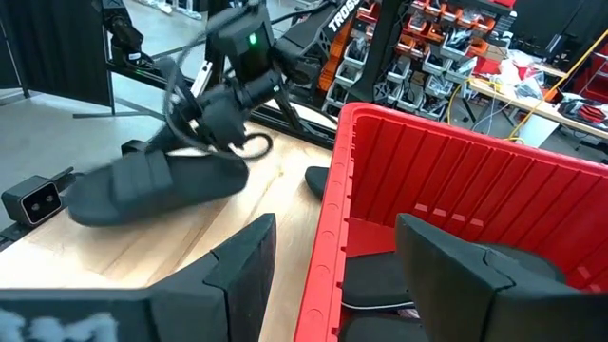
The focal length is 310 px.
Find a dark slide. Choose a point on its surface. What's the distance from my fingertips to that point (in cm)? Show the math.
Where the fingertips would meet: pixel (335, 225), depth ≈ 10.9 cm
Dark slide: pixel (153, 183), depth ≈ 39.9 cm
Ahead = object depth - fingertip depth = 39.9 - 10.9 = 29.0 cm
Right of the fingertips ≈ -21.0 cm
Down from the fingertips ≈ -0.4 cm
Straight-line distance = √(ahead² + right² + down²) = √(29.0² + (-21.0)² + (-0.4)²) = 35.8 cm
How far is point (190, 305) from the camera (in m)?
0.04
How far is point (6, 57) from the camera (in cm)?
185.1
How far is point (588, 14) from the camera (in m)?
3.90
